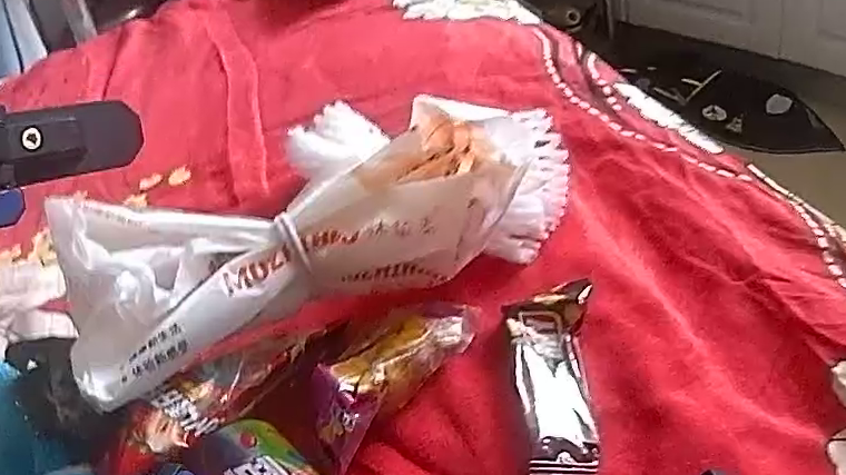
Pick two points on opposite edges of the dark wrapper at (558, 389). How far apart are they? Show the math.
True size ≈ 2.3 cm
Edge pixels: (515, 392), (587, 388)
Size in pixels = √((587 − 515)² + (392 − 388)²) = 72 px
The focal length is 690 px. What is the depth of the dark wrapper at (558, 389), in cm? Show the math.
Distance = focal length × true size / size in pixels = 690 × 2.3 / 72 = 22.0 cm
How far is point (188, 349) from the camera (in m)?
0.20
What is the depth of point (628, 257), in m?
0.27
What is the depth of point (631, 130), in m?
0.33
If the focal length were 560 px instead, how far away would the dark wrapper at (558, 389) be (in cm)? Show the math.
Distance = focal length × true size / size in pixels = 560 × 2.3 / 72 = 17.9 cm
